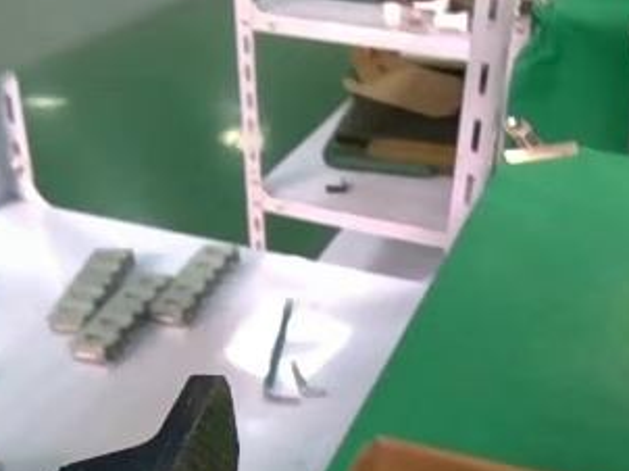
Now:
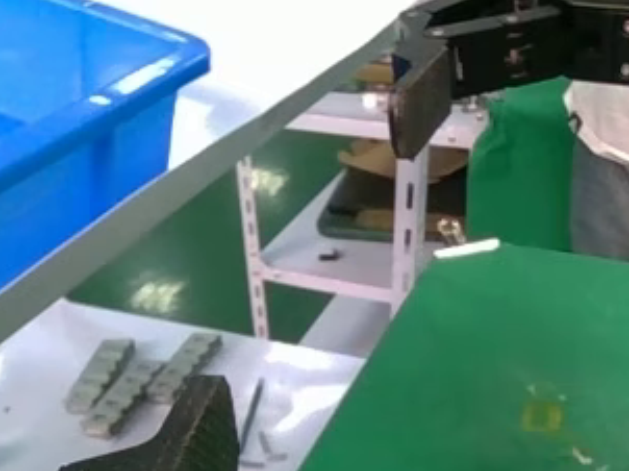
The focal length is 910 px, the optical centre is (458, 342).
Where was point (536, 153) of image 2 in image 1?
[590, 68]
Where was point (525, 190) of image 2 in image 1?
[577, 107]
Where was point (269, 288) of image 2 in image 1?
[271, 220]
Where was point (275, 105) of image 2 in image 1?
out of view
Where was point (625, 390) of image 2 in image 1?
out of view
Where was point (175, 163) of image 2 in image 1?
out of view
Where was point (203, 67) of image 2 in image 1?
out of view
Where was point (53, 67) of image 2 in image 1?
out of view
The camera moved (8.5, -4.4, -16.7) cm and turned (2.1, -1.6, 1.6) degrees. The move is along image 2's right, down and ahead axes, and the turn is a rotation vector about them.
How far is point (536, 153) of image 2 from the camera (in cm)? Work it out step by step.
Match in image 1: (590, 68)
Lens distortion: small
Without the rotation = (590, 68) rotated by (-2.1, 1.6, -1.6) degrees = (607, 99)
Shift in x = 607 - 536 = 71 px
Pixels from centre = 607 - 458 = 149 px
Depth = (focal length * move right - pixels from centre * move ahead) / shift = (910 * 8.5 - 149 * (-16.7)) / 71 = (7735 - (-2488.3)) / 71 = 10223.3 / 71 = 144.0 cm
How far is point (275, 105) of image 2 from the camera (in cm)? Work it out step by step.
Match in image 1: out of view, so can't triangulate
Depth ≈ 54.0 cm
